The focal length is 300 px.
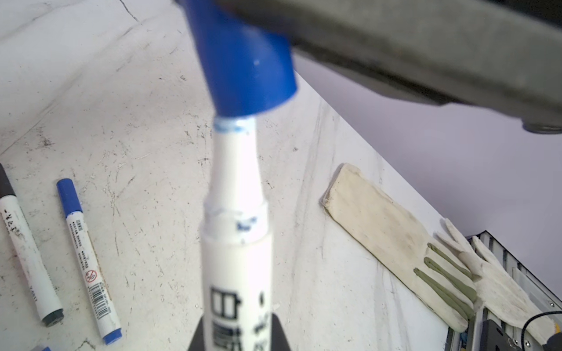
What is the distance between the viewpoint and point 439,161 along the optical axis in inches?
24.51

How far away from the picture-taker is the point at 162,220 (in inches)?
11.34

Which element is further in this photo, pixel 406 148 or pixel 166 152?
pixel 406 148

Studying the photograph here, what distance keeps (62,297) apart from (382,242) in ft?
1.270

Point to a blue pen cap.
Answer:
(244, 59)

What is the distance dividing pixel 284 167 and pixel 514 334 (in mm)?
403

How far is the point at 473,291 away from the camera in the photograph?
1.589ft

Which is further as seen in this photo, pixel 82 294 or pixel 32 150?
pixel 32 150

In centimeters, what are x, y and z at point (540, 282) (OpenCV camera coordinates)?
(47.1, 18.3, 62.5)

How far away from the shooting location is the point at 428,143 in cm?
61.8

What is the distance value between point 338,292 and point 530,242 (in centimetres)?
46.3

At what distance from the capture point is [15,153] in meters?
0.243

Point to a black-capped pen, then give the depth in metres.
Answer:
(23, 241), 0.203 metres

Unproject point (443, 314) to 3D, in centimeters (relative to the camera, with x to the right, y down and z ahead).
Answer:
(21.0, 17.1, 43.1)

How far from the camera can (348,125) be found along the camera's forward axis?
0.610 m

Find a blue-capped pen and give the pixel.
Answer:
(87, 265)

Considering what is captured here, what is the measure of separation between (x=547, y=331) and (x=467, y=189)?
0.745 ft

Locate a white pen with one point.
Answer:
[237,265]

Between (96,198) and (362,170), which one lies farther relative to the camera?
(362,170)

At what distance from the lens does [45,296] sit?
0.638 ft

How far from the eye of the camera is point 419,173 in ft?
2.126
